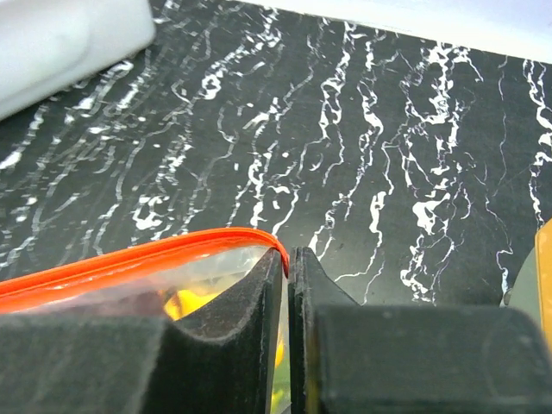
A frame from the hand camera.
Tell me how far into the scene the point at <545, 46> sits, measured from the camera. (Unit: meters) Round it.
0.50 meters.

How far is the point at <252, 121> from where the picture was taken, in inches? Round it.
19 inches.

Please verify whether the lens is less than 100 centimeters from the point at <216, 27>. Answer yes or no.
Yes.

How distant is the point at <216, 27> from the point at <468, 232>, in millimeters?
449 millimeters.

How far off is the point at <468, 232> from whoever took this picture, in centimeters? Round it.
39 centimeters.

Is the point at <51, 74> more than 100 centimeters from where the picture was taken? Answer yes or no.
No.

